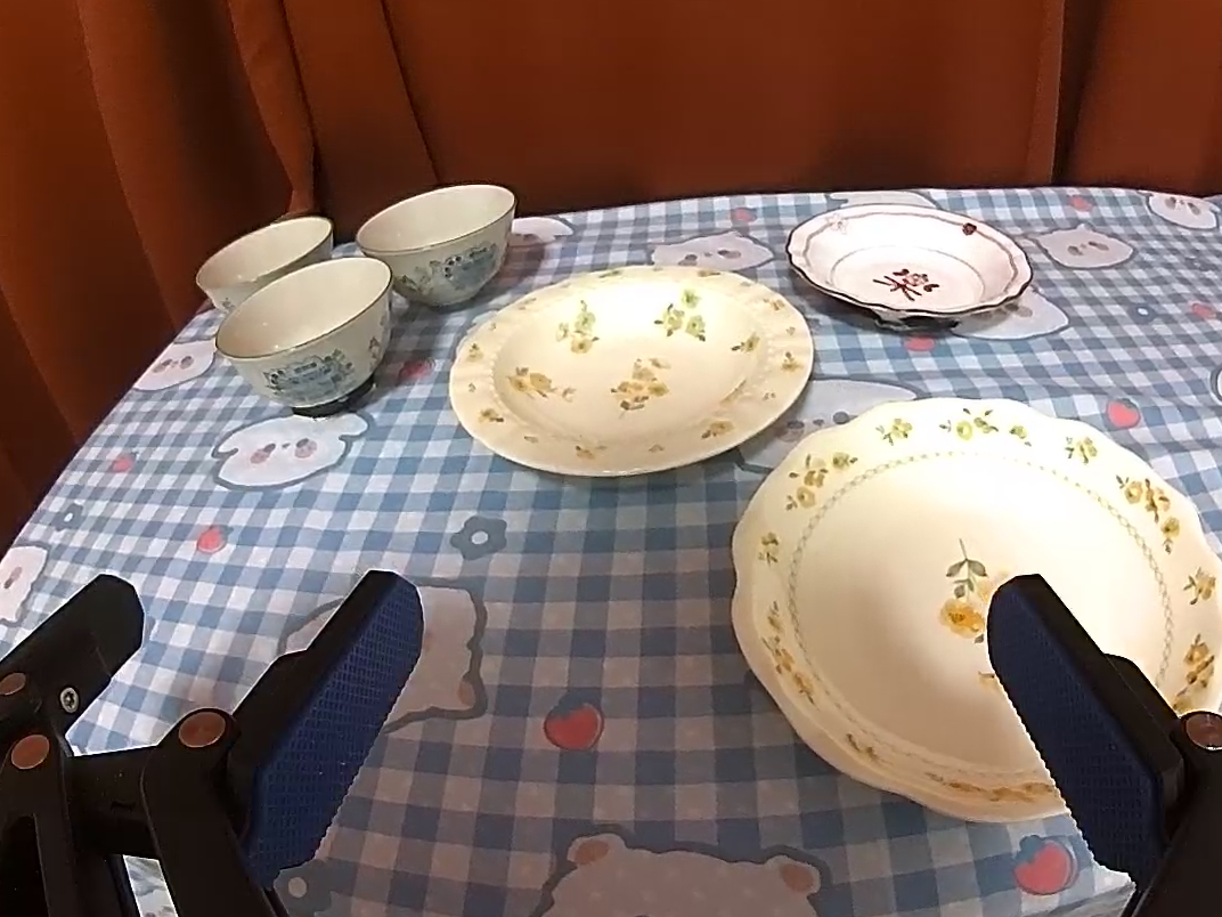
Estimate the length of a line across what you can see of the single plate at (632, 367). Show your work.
True size: about 20.1 cm
Opposite edges: (449, 396), (813, 346)
Size in pixels = sqrt((813 - 449)^2 + (396 - 346)^2) = 367 px
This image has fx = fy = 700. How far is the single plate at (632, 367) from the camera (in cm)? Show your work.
Depth = focal length * true size / size in pixels = 700 * 20.1 / 367 = 38.3 cm
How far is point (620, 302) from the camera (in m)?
0.46
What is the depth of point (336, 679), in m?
0.08
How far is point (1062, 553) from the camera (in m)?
0.29
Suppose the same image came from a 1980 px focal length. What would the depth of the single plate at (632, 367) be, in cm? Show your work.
Depth = focal length * true size / size in pixels = 1980 * 20.1 / 367 = 108.4 cm
